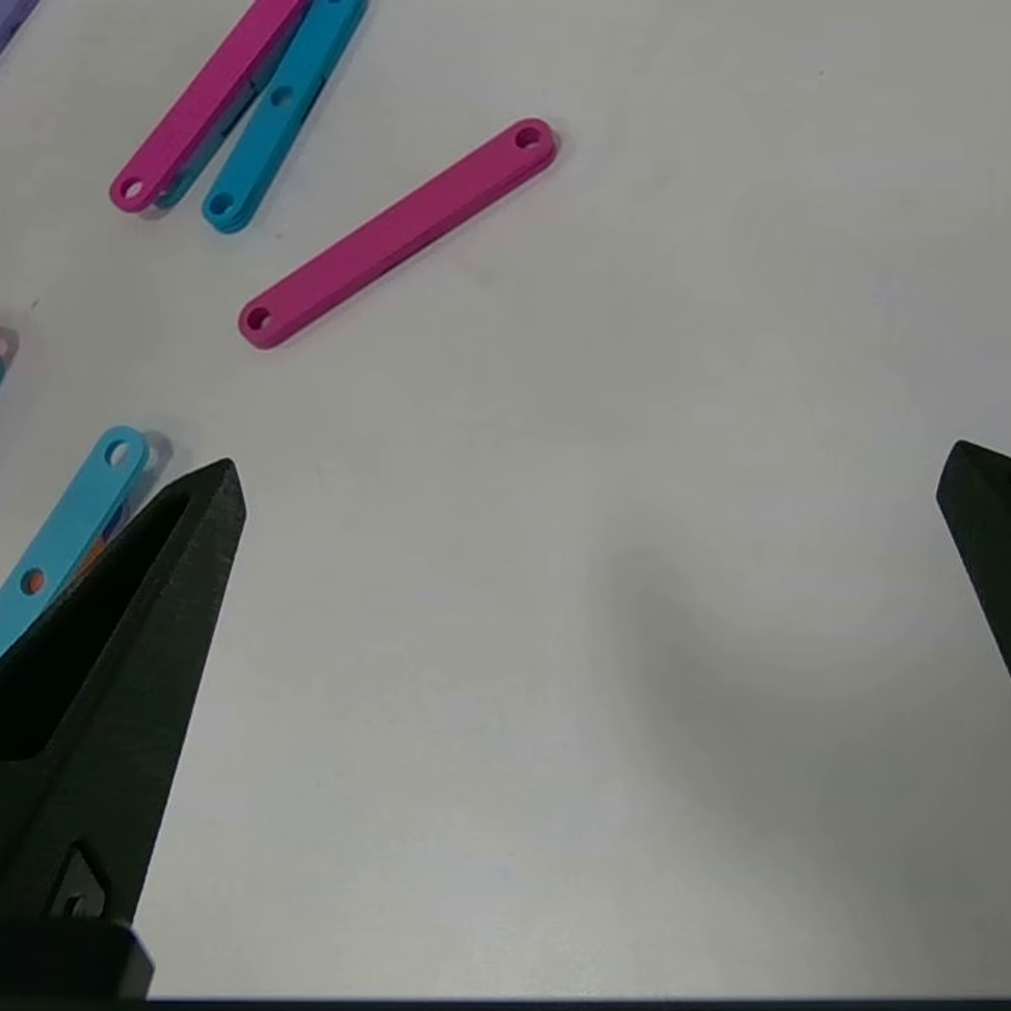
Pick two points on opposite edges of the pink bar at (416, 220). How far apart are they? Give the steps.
True size ≈ 12.8 cm
Opposite edges: (243, 336), (552, 131)
Size in the image = √((552 − 243)² + (336 − 131)²) = 371 px
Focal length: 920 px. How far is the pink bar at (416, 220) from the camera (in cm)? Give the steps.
Distance = focal length × true size / size in the image = 920 × 12.8 / 371 = 31.7 cm
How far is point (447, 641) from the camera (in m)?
0.27
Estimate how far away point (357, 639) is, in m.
0.28
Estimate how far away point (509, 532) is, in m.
0.28
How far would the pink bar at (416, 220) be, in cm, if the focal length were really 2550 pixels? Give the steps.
Distance = focal length × true size / size in the image = 2550 × 12.8 / 371 = 88.0 cm
